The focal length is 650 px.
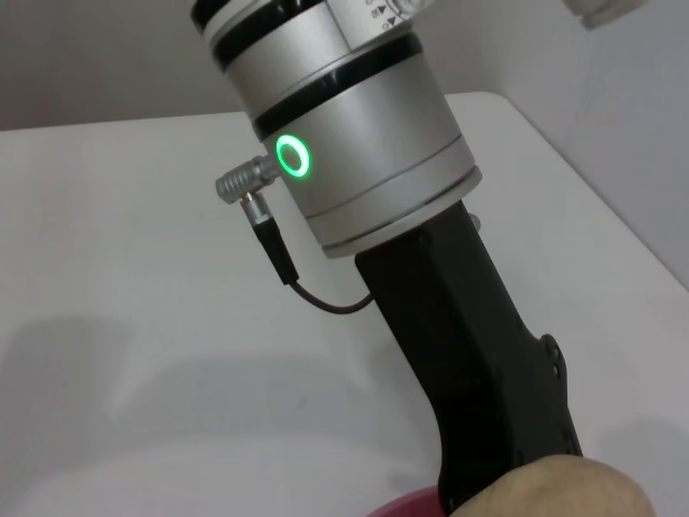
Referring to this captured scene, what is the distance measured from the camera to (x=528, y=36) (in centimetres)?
63.2

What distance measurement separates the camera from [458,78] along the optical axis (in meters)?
0.785

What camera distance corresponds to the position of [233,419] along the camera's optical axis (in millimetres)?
380

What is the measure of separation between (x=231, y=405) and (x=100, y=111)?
1.734 feet

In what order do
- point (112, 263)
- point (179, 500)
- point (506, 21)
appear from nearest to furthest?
point (179, 500) < point (112, 263) < point (506, 21)

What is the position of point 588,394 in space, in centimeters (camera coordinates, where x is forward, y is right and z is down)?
(41.0, 14.8, 8.4)

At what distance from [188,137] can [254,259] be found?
18.9 cm

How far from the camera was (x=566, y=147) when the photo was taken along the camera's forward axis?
61.1 cm

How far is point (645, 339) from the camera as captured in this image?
45.1 centimetres

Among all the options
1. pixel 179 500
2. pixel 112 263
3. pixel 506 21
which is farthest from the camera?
pixel 506 21

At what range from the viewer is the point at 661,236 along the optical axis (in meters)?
0.513

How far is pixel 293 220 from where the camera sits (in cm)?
53.7

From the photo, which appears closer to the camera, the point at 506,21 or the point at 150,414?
the point at 150,414

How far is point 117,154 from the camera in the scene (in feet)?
1.925

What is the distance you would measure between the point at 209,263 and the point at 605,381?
284mm

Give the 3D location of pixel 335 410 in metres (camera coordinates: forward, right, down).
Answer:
(0.390, -0.010, 0.090)

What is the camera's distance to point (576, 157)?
59.9cm

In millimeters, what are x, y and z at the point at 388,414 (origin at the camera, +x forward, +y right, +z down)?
(391, 22, 92)

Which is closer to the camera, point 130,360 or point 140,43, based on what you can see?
point 130,360

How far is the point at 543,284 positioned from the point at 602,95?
0.594 feet

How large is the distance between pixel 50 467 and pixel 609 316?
1.211 ft

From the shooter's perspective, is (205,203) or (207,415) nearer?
(207,415)

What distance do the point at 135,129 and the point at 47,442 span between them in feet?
1.132
